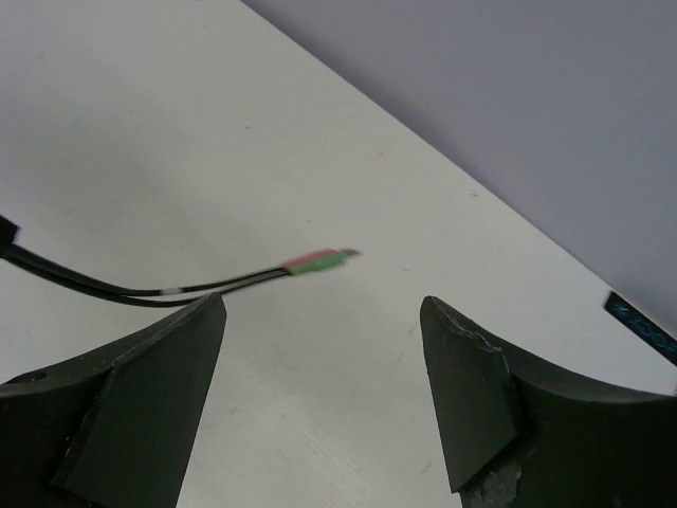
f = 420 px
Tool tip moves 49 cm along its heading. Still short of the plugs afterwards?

nope

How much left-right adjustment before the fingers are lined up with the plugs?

left: 1.8 cm

